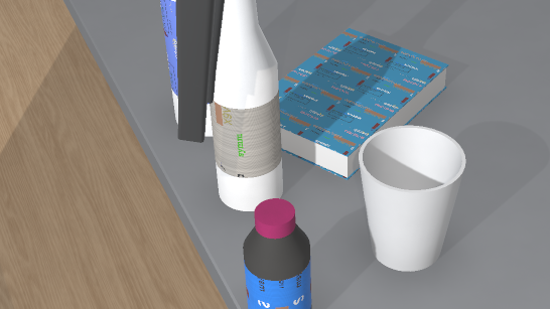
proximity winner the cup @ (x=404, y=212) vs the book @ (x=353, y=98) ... the cup
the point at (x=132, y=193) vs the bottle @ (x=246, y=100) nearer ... the bottle @ (x=246, y=100)
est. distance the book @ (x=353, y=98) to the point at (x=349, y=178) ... 9.5 cm
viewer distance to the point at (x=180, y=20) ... 37.9 cm
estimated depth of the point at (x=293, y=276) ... 72.1 cm
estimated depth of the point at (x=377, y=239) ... 80.5 cm
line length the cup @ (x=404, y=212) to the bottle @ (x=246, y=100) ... 16.2 cm
